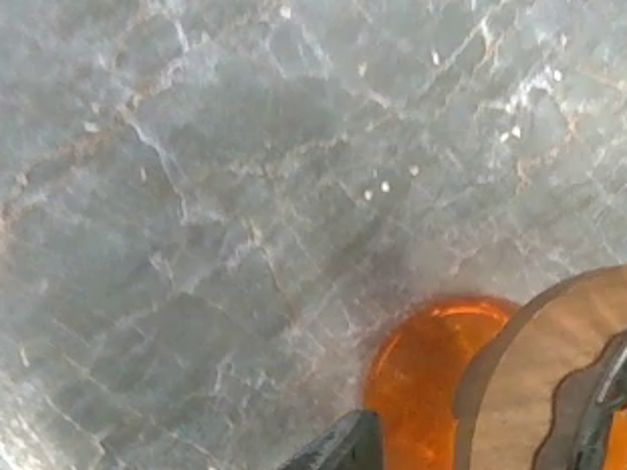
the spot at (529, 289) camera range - 350 millimetres
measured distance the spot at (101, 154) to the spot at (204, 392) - 88 millimetres
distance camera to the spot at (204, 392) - 324 millimetres
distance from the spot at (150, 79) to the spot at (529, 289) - 161 millimetres
